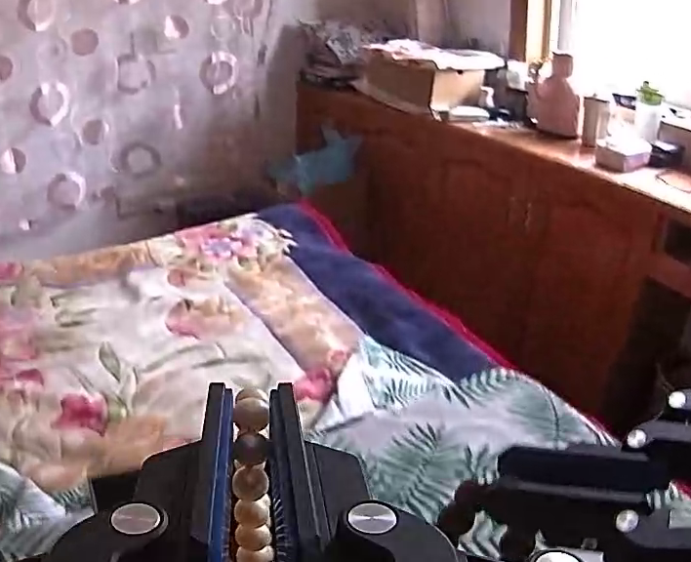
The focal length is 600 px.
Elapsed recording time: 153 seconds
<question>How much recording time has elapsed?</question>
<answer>The elapsed recording time is 153 seconds.</answer>
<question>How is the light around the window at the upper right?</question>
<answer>Very bright and overexposed</answer>
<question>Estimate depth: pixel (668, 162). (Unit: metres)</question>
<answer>1.45 m</answer>
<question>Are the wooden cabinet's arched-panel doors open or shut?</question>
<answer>Shut</answer>
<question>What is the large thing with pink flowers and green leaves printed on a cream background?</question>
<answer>It is a floral blanket or bed cover spread over the bed.</answer>
